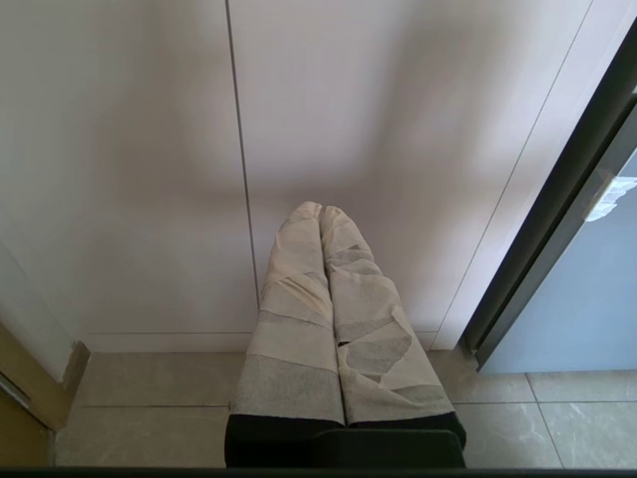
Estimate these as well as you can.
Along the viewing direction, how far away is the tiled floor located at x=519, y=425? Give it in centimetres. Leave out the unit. 109.4
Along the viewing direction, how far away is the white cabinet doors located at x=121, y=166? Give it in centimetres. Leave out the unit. 68.3
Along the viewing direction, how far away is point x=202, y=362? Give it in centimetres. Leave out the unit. 112.6
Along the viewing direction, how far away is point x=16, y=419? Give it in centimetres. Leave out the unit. 79.5
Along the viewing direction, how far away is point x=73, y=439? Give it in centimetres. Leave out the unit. 95.4
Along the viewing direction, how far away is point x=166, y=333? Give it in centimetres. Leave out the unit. 106.1
